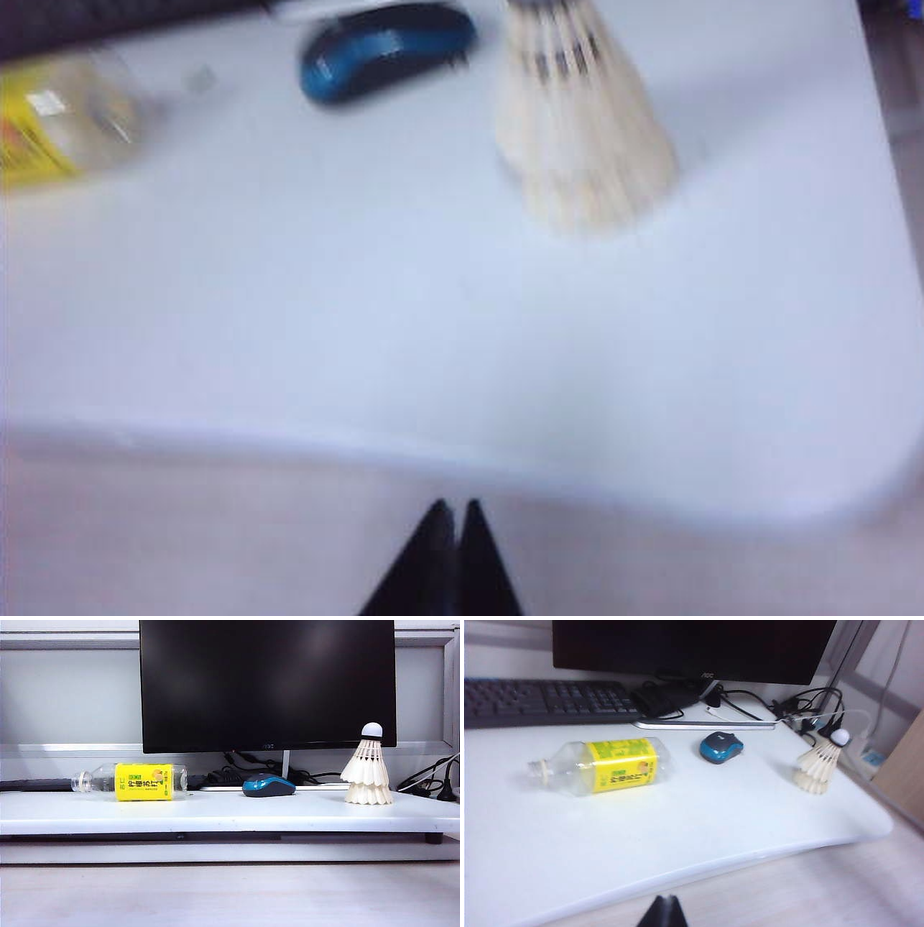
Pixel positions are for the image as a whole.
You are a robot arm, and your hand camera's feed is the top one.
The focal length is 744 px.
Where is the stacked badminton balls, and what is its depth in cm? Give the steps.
Location: (571, 106)
Endpoints: (496, 94), (617, 41)
Size in pixels = sqrt((617 - 496)^2 + (94 - 41)^2) = 132 px
Physical size: about 4.5 cm
Distance = focal length * physical size / size in pixels = 744 * 4.5 / 132 = 25.4 cm
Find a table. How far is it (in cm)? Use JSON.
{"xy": [491, 339], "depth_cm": 25.1}
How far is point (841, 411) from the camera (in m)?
0.199
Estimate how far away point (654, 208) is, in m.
0.274
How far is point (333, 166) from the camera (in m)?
0.356
